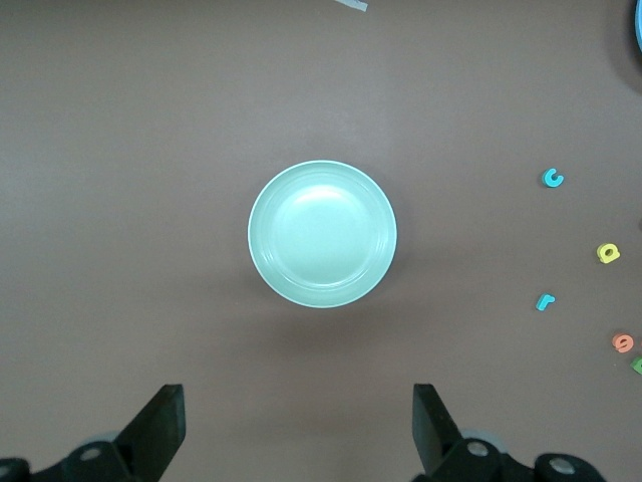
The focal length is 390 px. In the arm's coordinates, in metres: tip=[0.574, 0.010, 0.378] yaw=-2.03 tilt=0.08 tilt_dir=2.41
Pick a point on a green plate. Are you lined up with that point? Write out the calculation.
Green plate: at (322, 234)
Where the gripper would land: (322, 245)
Offset right in the picture ≈ 0.001 m
Offset up in the picture ≈ 0.015 m
Picture right, in the arm's axes = (cos(yaw), sin(yaw)) = (cos(-2.03), sin(-2.03)) = (-0.443, -0.896)
Picture up, in the arm's axes = (-sin(yaw), cos(yaw)) = (0.896, -0.443)
Move = offset right * picture right + offset up * picture up = 0.001 * (-0.443, -0.896) + 0.015 * (0.896, -0.443) = (0.013, -0.008) m
Goal = tip + move = (0.574, 0.010) + (0.013, -0.008) = (0.587, 0.002) m
Length of the move = sqrt(0.013^2 + (-0.008)^2) = 0.015 m
Lined up (within 0.02 m)? 0.015 < 0.02, so yes
